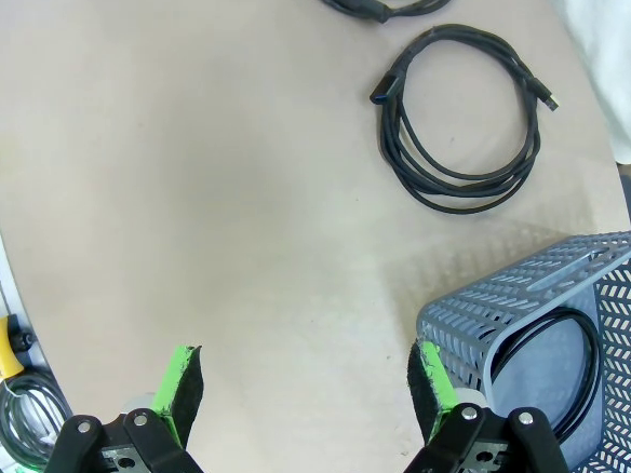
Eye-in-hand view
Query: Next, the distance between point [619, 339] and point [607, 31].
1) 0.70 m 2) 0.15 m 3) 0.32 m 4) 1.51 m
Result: 3
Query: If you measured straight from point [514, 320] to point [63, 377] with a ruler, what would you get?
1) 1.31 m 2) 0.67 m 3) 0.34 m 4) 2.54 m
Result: 3
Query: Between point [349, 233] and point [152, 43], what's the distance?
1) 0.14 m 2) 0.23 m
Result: 2
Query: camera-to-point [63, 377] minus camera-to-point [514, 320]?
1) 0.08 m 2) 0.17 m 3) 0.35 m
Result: 1
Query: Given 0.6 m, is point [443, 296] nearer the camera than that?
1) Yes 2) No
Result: 1
